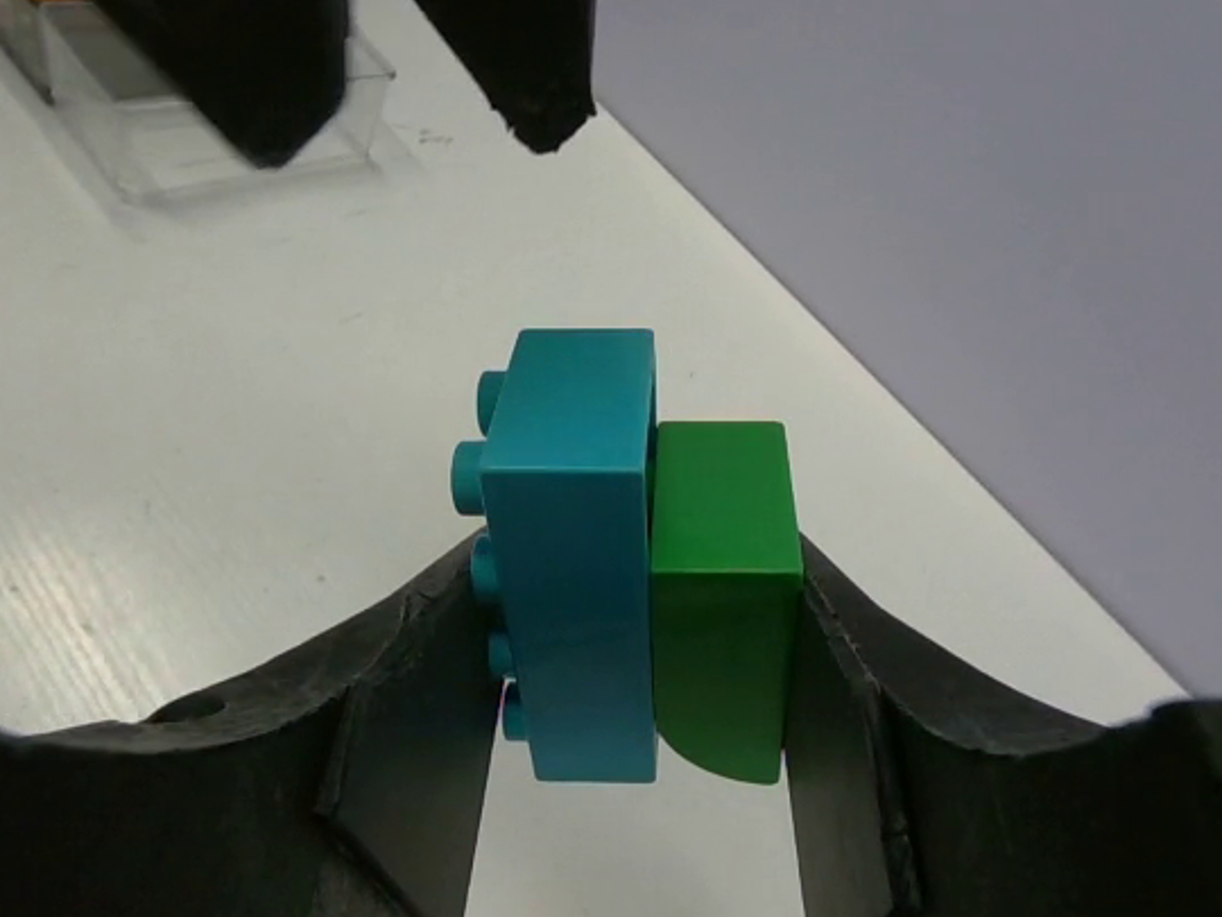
the green lego at (727, 564) grip opening	1.9 cm.
the teal lego at (560, 474) len	6.8 cm.
the teal lego at (560, 474) depth estimate	9.9 cm.
estimated depth of the green lego at (727, 564)	10.9 cm.
the green lego at (727, 564) max extent	5.2 cm.
